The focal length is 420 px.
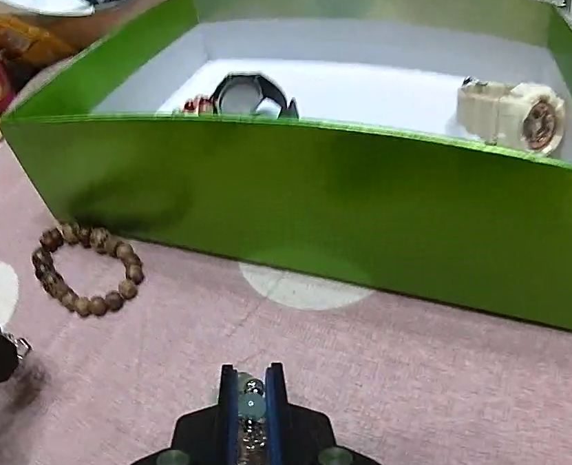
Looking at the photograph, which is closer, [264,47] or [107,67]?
[107,67]

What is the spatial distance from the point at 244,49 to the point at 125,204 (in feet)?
0.662

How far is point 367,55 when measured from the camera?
0.964 ft

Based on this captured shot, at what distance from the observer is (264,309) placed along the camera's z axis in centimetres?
16.6

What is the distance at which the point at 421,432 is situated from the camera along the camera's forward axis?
0.406ft

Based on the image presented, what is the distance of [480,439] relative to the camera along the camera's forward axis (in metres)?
0.118

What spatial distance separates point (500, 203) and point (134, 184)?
13.7cm

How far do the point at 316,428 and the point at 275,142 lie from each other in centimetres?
8.2

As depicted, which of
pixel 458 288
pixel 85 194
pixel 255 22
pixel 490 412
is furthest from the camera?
pixel 255 22

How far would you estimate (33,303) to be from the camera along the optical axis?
7.20 inches

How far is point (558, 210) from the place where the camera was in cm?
10.5

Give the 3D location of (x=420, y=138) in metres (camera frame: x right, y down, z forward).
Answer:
(0.036, -0.026, 0.109)

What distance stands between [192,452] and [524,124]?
0.208 meters

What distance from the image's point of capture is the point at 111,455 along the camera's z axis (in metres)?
0.128

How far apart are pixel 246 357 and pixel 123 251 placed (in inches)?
3.22

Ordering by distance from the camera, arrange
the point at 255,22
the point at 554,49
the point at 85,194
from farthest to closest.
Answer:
1. the point at 255,22
2. the point at 554,49
3. the point at 85,194

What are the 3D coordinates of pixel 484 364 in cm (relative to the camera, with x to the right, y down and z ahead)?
(7.3, 4.6, 13.7)

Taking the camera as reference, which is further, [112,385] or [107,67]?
[107,67]

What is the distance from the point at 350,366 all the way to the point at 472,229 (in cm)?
6.4

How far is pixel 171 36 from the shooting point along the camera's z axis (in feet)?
0.952

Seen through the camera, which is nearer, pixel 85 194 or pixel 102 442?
pixel 102 442

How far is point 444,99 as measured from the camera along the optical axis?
0.846ft

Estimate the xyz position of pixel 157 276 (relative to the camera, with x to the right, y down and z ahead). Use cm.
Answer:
(-5.8, 1.9, 18.4)
